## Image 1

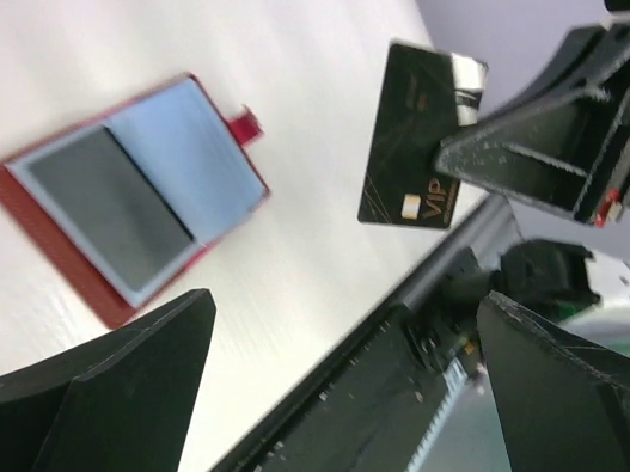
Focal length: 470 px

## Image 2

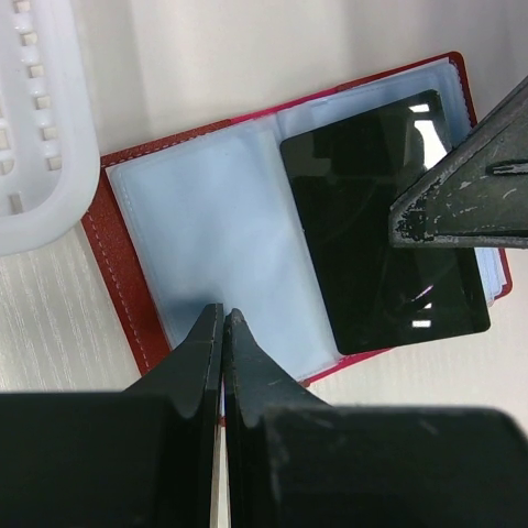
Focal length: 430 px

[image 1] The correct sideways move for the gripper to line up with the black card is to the right.
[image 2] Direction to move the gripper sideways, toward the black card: right.
